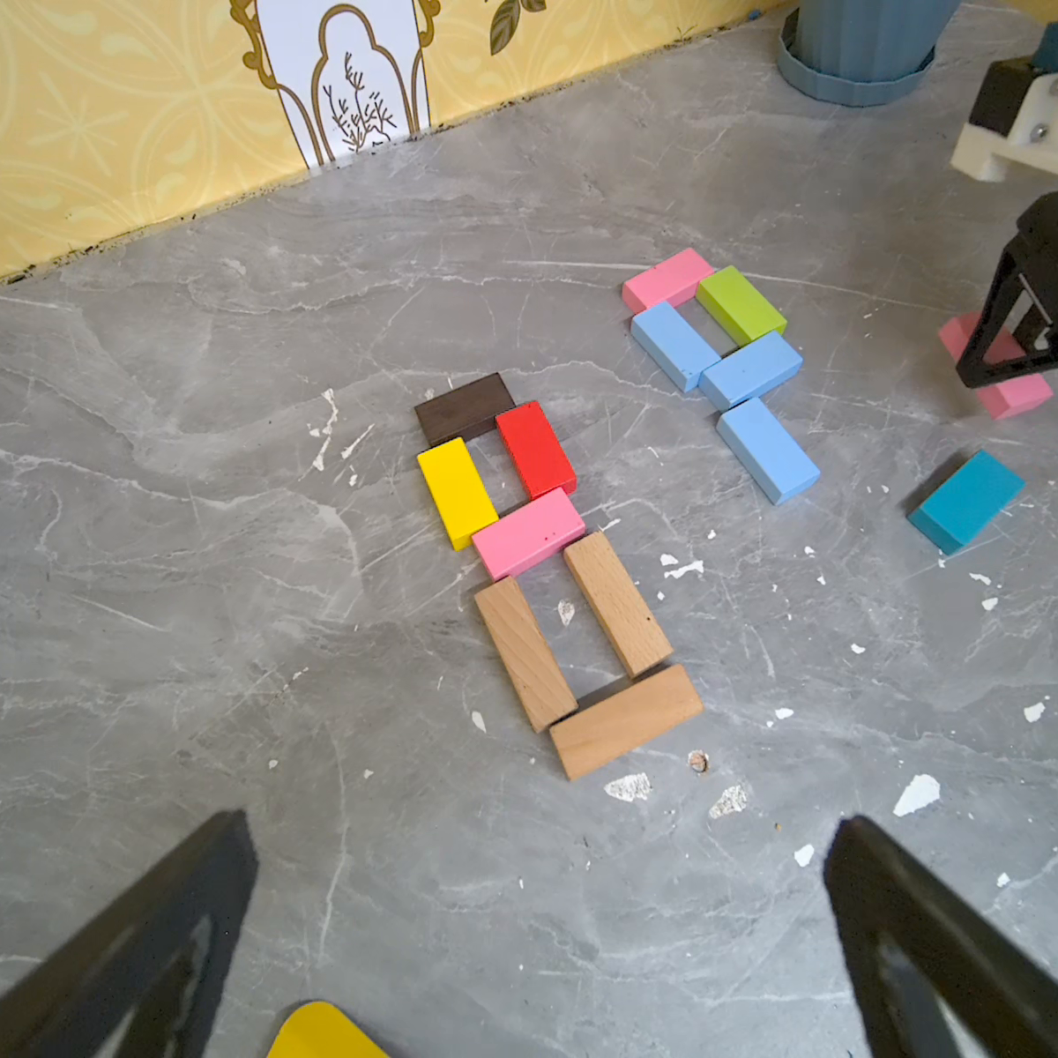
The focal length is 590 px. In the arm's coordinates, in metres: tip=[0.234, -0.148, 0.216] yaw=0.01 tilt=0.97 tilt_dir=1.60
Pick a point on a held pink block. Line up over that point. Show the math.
Held pink block: pixel (1016, 395)
Spot straight below the gripper: (542, 852)
Error right in the image ≈ 0.273 m
Error up in the image ≈ 0.212 m
Image right, in the arm's axes = (cos(yaw), sin(yaw)) = (cos(0.01), sin(0.01)) = (1.000, 0.010)
Image up, in the arm's axes = (-sin(yaw), cos(yaw)) = (-0.010, 1.000)
Move = error right × image right + error up × image up = 0.273 × (1.000, 0.010) + 0.212 × (-0.010, 1.000) = (0.271, 0.215) m
New position = tip + move = (0.234, -0.148) + (0.271, 0.215) = (0.505, 0.067) m
Length of the move = √(0.271² + 0.215²) = 0.346 m
Lined up before the move (within 0.02 m)? 0.346 ≥ 0.02, so no
